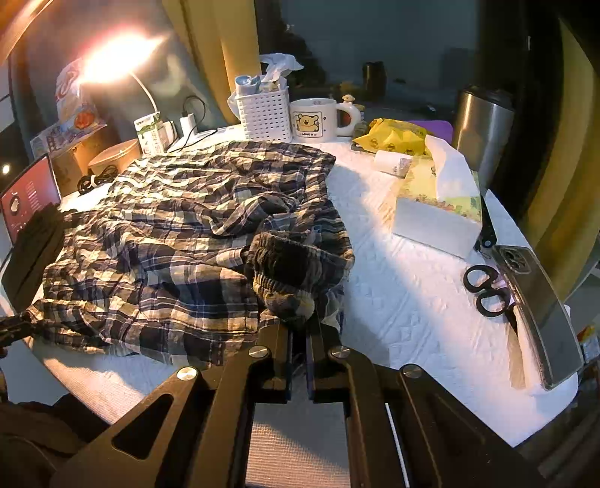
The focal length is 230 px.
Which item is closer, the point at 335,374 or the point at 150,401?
the point at 150,401

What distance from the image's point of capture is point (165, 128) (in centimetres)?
46.2

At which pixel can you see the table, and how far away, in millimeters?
(412,300), 170 millimeters

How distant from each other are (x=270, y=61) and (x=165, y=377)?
0.580 m

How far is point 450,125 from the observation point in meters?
0.396

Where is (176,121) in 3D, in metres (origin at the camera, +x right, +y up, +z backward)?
(-0.317, 0.324, -0.472)

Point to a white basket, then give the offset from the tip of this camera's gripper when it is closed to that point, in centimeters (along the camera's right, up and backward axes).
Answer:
[264,116], offset (-6.5, 28.4, -25.7)

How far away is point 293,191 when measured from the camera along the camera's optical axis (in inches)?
10.22

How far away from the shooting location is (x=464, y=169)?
0.576 ft

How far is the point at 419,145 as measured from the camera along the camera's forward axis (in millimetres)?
280

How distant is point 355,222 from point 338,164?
0.144 meters

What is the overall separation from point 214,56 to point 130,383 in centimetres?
58.2

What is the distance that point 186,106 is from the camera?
0.437 metres

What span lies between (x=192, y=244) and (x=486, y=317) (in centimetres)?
28.9

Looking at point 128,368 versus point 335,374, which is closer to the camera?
point 335,374

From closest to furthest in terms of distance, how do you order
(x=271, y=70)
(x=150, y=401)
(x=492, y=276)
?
(x=150, y=401) < (x=492, y=276) < (x=271, y=70)

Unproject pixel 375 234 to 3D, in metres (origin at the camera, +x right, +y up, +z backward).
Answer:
(0.081, 0.011, -0.228)

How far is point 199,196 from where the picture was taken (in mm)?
294

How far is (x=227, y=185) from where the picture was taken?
0.929 feet
